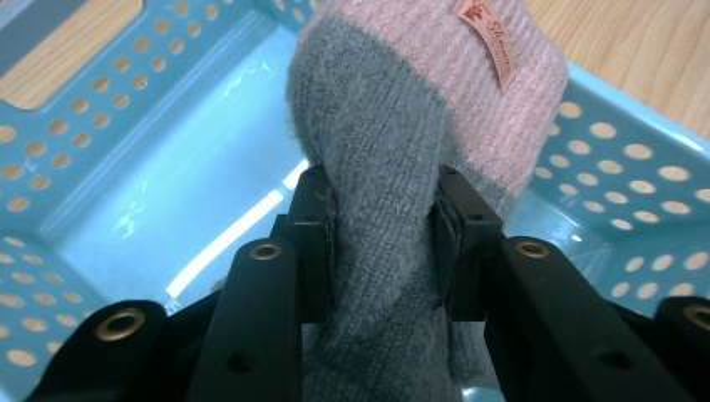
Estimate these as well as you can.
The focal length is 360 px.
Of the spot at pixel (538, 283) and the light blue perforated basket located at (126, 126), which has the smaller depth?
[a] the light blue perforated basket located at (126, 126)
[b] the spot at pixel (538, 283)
[b] the spot at pixel (538, 283)
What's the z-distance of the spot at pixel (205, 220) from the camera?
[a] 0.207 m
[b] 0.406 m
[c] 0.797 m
[a] 0.207 m
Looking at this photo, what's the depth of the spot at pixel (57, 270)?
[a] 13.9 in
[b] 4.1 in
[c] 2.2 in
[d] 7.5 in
[d] 7.5 in
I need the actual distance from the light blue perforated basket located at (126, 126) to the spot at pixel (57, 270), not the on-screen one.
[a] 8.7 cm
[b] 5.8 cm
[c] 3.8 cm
[a] 8.7 cm
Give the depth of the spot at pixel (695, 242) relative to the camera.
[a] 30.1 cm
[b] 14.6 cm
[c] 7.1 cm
[b] 14.6 cm
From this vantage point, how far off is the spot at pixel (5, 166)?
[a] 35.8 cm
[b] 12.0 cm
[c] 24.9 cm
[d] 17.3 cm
[d] 17.3 cm
